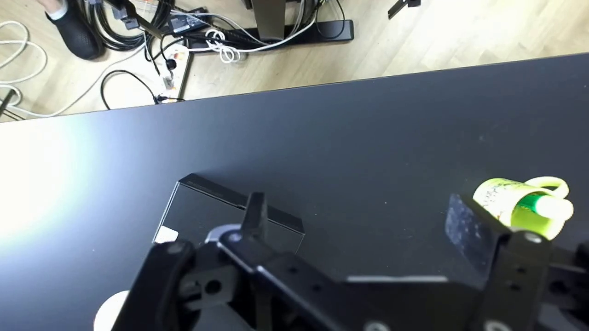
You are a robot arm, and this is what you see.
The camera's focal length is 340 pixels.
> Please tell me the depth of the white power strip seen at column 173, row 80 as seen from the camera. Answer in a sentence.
The distance between the lens and the white power strip seen at column 173, row 80 is 129.5 centimeters.
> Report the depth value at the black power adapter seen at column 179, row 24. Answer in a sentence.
Looking through the camera, the black power adapter seen at column 179, row 24 is about 124.2 centimeters away.
